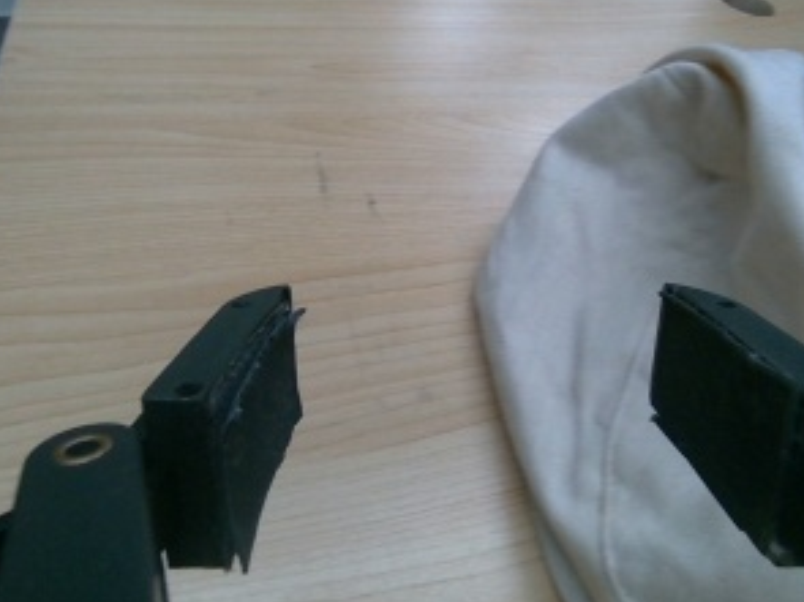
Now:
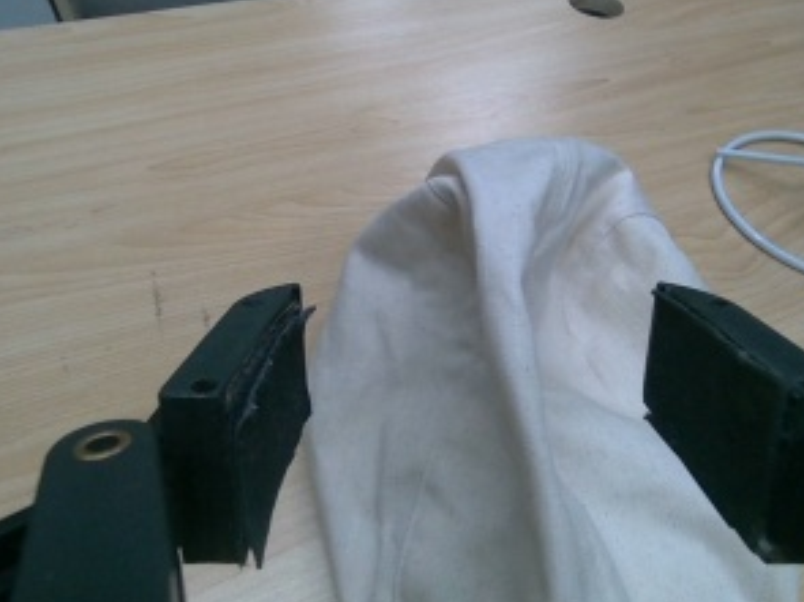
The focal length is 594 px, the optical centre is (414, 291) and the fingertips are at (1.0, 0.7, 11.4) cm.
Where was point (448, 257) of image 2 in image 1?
[664, 154]
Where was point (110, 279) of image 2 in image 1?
[275, 152]
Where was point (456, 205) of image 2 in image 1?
[699, 91]
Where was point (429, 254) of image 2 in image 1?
[642, 150]
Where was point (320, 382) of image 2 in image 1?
[504, 268]
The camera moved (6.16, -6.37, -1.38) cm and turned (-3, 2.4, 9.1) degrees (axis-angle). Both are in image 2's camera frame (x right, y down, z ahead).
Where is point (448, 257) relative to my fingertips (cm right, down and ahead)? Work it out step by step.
Same point in image 1: (664, 154)
Lens distortion: small
With the camera's turn undone = (664, 154) rotated by (3, -2.4, -9.1) degrees = (612, 87)
Shift in y = 87 - 257 = -170 px
Pixels from centre = 87 - 291 = -204 px
Depth = (focal length * move down - pixels from centre * move ahead) / shift = (594 * (-6.37) - (-204) * (-1.38)) / (-170) = (-3783.78 - 281.52) / (-170) = -4065.3 / (-170) = 23.9 cm
Right of the camera = (x - centre x) * depth / focal length = (448 - 414) * 23.9 / 594 = 1.4 cm
Down from the camera = (y - centre y) * depth / focal length = (257 - 291) * 23.9 / 594 = -1.4 cm
From the fingertips = (right, down, depth) - fingertips = (1.4, -1.4, 23.9) - (1.0, 0.7, 11.4) = (0.4, -2.1, 12.5) cm
If I closed now, would that point be between the fingertips? no
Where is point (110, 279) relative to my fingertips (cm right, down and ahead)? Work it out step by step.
Same point in image 1: (275, 152)
Lens distortion: small
With the camera's turn undone = (275, 152) rotated by (3, -2.4, -9.1) degrees = (223, 144)
Shift in y = 144 - 279 = -135 px
Pixels from centre = 144 - 291 = -147 px
Depth = (focal length * move down - pixels from centre * move ahead) / shift = (594 * (-6.37) - (-147) * (-1.38)) / (-135) = (-3783.78 - 202.86) / (-135) = -3986.64 / (-135) = 29.5 cm
Right of the camera = (x - centre x) * depth / focal length = (110 - 414) * 29.5 / 594 = -15.1 cm
Down from the camera = (y - centre y) * depth / focal length = (279 - 291) * 29.5 / 594 = -0.6 cm
From the fingertips = (right, down, depth) - fingertips = (-15.1, -0.6, 29.5) - (1.0, 0.7, 11.4) = (-16.1, -1.3, 18.1) cm
If I closed now, would that point be between the fingertips? no
